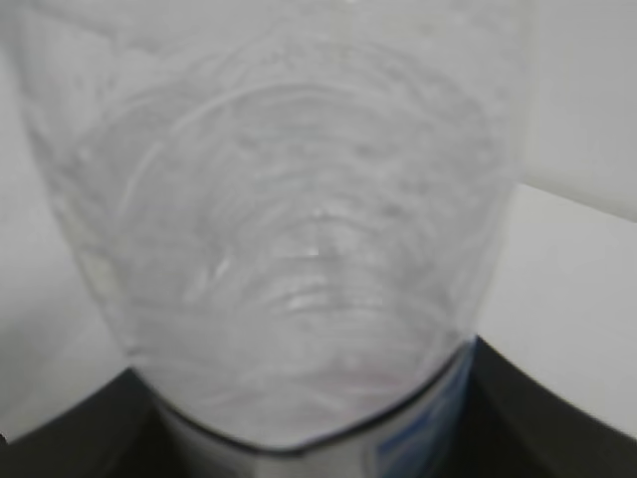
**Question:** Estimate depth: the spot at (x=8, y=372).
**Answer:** 32.1 cm

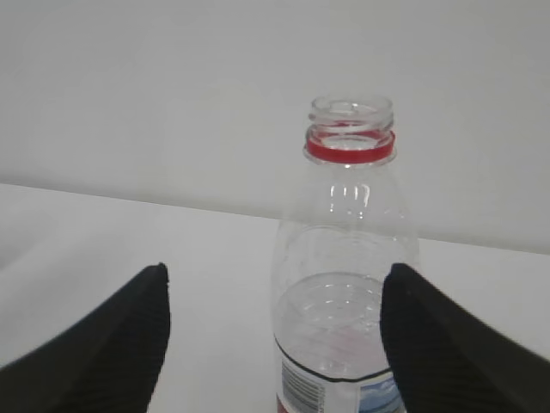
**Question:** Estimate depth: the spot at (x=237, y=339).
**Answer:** 33.5 cm

